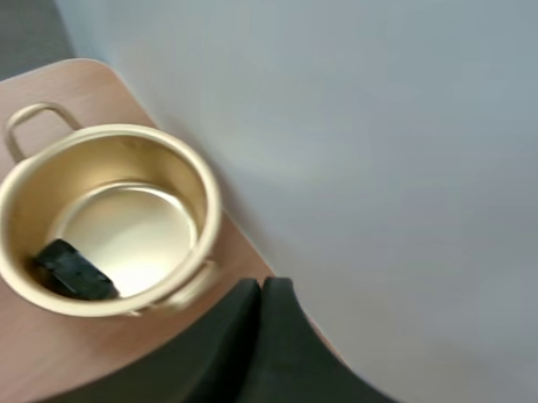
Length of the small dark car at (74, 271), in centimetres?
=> roughly 5.8 cm
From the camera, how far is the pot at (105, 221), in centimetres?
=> roughly 41.3 cm
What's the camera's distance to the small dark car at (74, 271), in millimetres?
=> roughly 326 mm
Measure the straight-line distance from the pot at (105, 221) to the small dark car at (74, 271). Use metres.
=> roughly 0.093 m
